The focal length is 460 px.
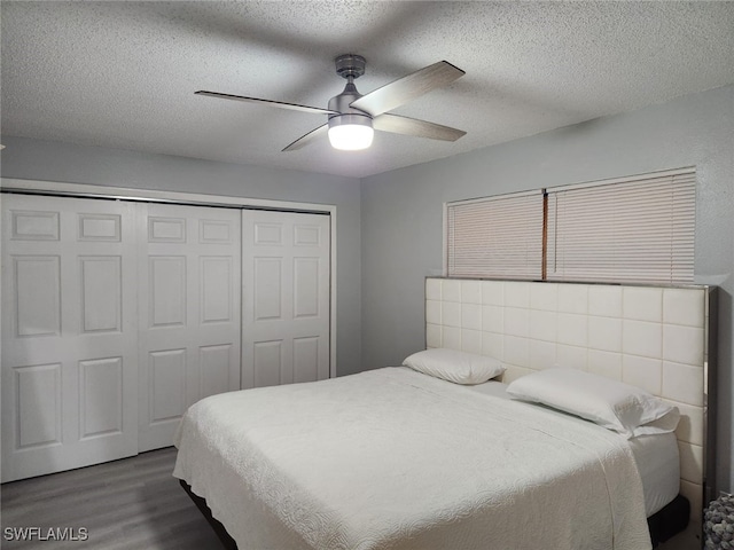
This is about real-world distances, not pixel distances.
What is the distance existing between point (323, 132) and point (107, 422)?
2.95 meters

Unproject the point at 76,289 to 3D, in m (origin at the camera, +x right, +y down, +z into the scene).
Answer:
(-2.20, 0.11, 3.49)

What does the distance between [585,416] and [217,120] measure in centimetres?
271

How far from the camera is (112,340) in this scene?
364cm

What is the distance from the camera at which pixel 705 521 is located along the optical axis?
7.13 feet

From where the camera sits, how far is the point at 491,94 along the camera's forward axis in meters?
2.46

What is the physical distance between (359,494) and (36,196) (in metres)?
3.21

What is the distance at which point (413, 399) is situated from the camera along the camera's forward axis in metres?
2.80

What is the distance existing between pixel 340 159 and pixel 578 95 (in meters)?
2.05

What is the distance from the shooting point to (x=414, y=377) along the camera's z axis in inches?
131

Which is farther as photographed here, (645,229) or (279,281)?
(279,281)

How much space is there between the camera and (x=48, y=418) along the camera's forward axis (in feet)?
11.2

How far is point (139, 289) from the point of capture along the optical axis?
3746 millimetres

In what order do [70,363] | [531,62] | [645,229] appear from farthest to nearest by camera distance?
[70,363] > [645,229] > [531,62]

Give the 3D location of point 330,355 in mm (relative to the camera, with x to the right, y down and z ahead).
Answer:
(-371, 830, 4734)

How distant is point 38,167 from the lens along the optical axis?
333 cm

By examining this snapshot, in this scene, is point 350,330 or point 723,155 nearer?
point 723,155

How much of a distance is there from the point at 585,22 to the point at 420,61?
0.67 m

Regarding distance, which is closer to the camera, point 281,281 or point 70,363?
point 70,363

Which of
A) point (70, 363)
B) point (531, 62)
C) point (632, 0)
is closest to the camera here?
point (632, 0)

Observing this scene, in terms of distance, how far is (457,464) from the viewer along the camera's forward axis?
188cm

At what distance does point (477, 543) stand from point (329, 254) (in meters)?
3.43

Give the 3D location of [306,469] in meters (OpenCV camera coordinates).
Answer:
(-0.24, 0.78, 1.84)
